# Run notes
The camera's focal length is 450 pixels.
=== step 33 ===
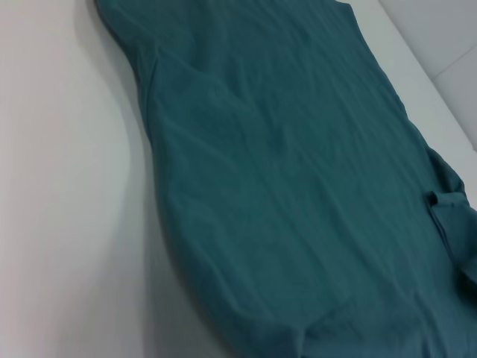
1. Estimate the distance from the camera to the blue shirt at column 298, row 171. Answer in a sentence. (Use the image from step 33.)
Looking through the camera, the blue shirt at column 298, row 171 is about 37.8 cm away.
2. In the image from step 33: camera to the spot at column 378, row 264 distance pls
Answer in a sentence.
The depth of the spot at column 378, row 264 is 37.2 cm.
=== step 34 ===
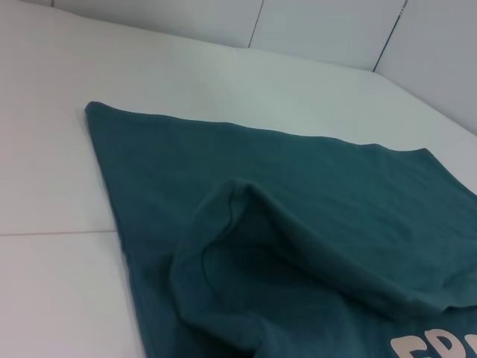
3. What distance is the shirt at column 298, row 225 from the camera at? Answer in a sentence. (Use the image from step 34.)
The shirt at column 298, row 225 appears at a camera distance of 31.9 cm.
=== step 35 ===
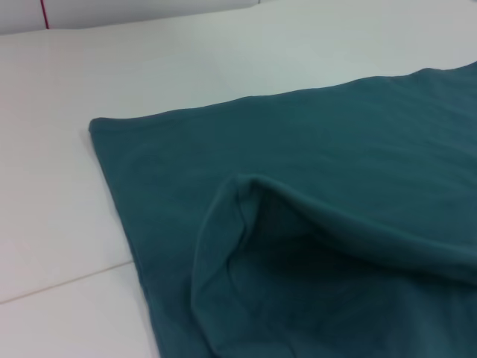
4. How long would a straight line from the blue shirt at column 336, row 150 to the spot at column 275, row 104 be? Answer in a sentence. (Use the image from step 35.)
Measured in 3D, the distance from the blue shirt at column 336, row 150 to the spot at column 275, row 104 is 11.1 cm.
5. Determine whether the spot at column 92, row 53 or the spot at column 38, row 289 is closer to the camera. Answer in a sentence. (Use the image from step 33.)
In the depth comparison of the spot at column 92, row 53 and the spot at column 38, row 289, the closer one is the spot at column 38, row 289.
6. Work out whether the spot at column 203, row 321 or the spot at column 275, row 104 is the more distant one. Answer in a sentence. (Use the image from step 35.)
Looking at the spot at column 203, row 321 and the spot at column 275, row 104, the one further back is the spot at column 275, row 104.
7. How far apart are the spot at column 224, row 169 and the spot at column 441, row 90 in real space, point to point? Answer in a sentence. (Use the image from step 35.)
Measured in 3D, the distance from the spot at column 224, row 169 to the spot at column 441, row 90 is 29.2 cm.
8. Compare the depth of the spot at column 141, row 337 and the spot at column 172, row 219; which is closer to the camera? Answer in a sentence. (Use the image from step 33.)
Comparing how far the spot at column 141, row 337 and the spot at column 172, row 219 are from the camera, the nearer is the spot at column 141, row 337.
